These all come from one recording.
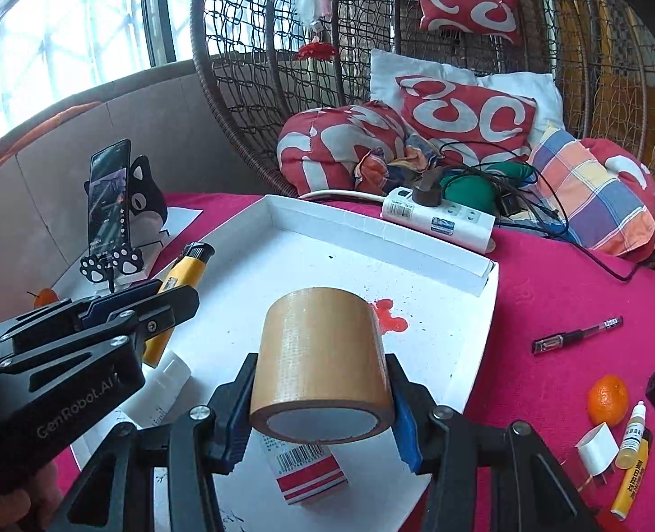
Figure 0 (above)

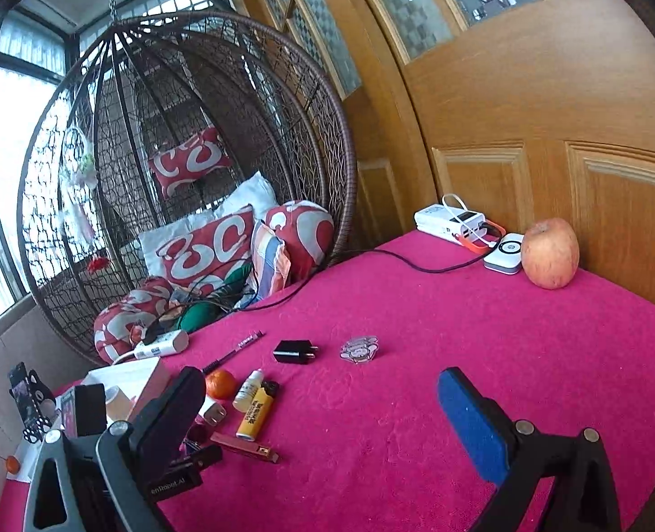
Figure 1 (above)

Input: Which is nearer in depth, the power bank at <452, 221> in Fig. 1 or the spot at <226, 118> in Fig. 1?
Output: The power bank at <452, 221> in Fig. 1 is closest.
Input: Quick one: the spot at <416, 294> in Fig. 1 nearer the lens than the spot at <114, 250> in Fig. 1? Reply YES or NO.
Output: YES.
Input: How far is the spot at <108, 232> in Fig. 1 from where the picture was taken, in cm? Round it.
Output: Its depth is about 80 cm.
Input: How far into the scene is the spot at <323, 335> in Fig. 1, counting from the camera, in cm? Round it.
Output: Looks like 37 cm.
